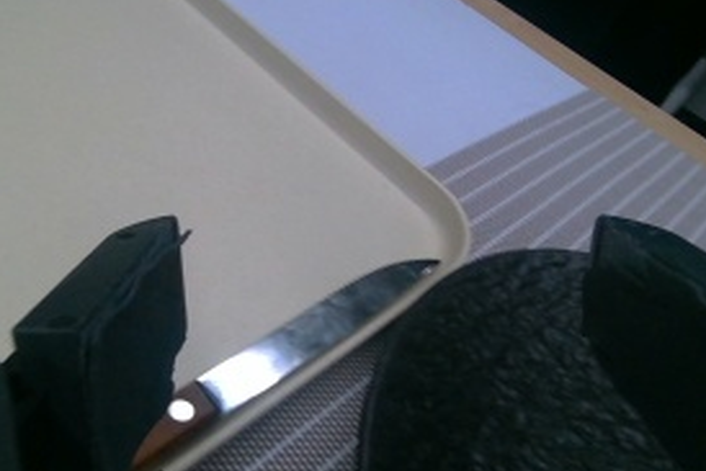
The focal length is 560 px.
Q1. Estimate the blade at (246,374)'s real width, not how big it looks in the image. (Unit: mm)
A1. Looks like 14 mm.

Q2. What depth would a depth sensor at the camera report for the blade at (246,374) (mm)?
A2. About 169 mm.

